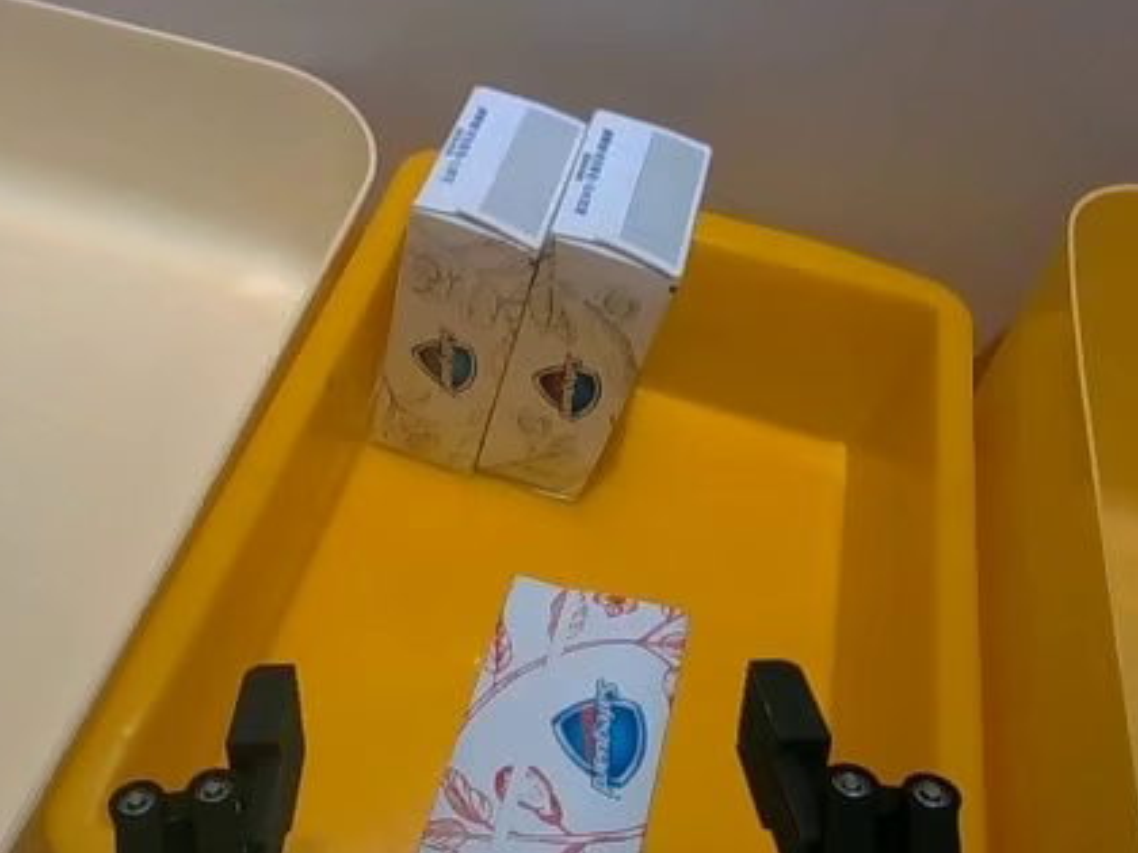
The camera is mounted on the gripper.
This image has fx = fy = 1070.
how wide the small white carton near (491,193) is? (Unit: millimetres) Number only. 34
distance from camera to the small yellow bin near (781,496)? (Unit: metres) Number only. 0.354
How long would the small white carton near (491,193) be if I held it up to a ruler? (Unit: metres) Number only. 0.111
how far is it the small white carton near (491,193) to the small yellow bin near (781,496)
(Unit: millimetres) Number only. 150
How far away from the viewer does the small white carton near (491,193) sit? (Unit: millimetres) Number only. 273
